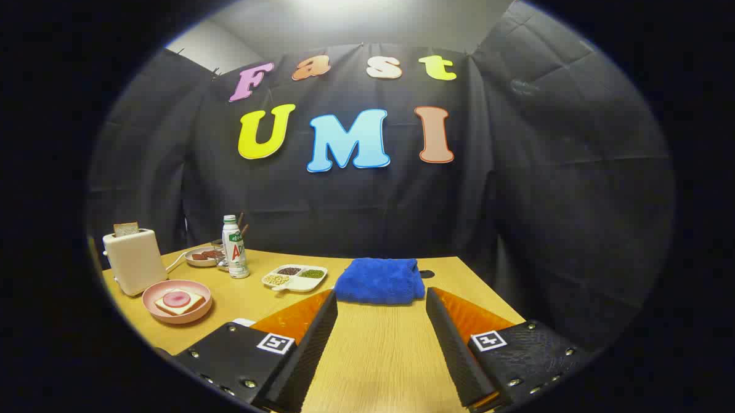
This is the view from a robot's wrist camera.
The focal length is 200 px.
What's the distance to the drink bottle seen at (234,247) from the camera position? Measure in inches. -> 19.0 in
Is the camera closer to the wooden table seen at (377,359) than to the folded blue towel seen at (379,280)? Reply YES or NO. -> YES
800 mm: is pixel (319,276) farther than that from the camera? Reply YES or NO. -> NO
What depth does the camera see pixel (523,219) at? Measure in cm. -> 63.2 cm
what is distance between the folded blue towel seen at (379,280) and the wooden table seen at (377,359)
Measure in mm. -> 209 mm
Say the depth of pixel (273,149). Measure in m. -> 0.853 m
